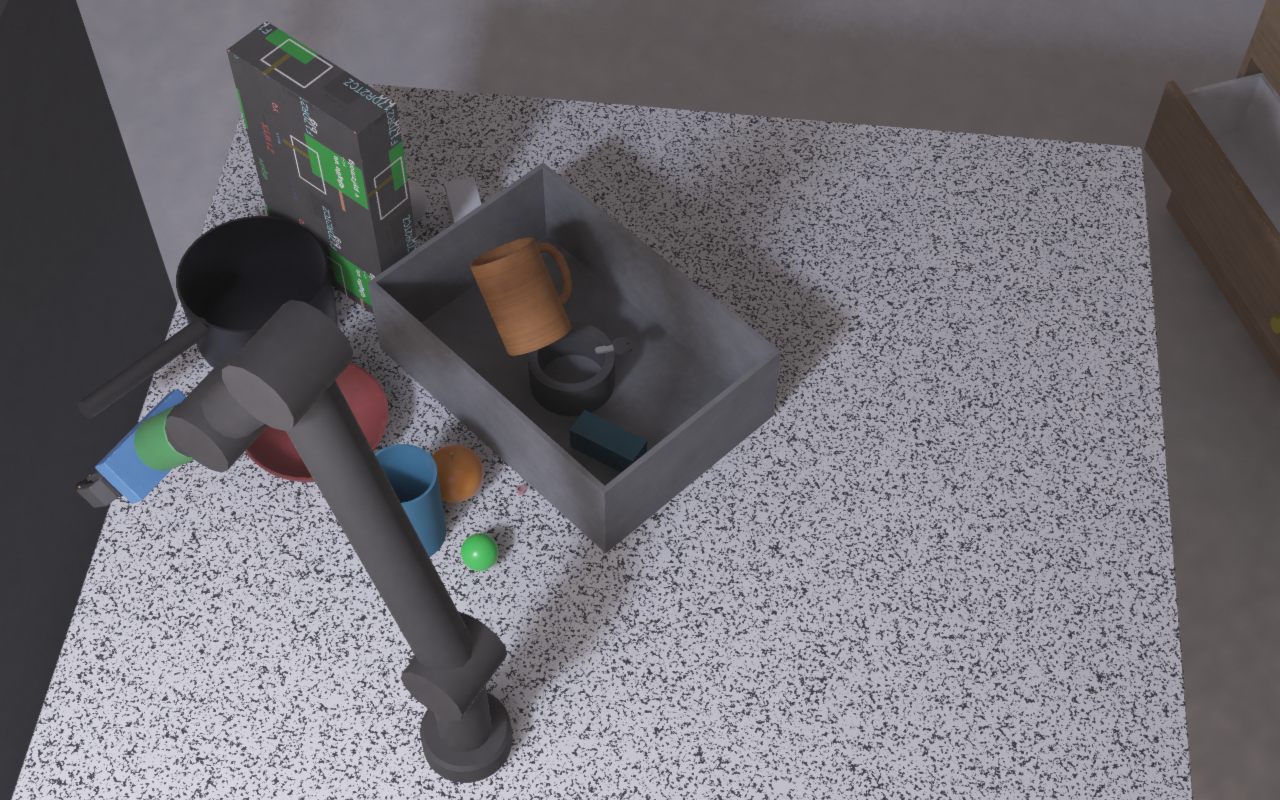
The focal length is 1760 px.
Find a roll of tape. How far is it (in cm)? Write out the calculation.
Location: (574, 393)
Edge pixels: (571, 322), (571, 415)
Apparent size = 415 − 322 = 93 px
True size ≈ 10.8 cm
Distance = focal length × true size ÷ apparent size = 1760 × 10.8 ÷ 93 = 204.4 cm
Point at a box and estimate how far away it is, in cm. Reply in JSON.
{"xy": [326, 155], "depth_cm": 186.3}
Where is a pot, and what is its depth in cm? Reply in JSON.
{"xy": [232, 294], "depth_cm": 206.8}
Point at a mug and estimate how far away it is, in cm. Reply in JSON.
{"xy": [523, 294], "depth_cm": 189.2}
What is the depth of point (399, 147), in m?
1.86
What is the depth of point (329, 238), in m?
2.00
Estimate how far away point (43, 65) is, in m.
2.15
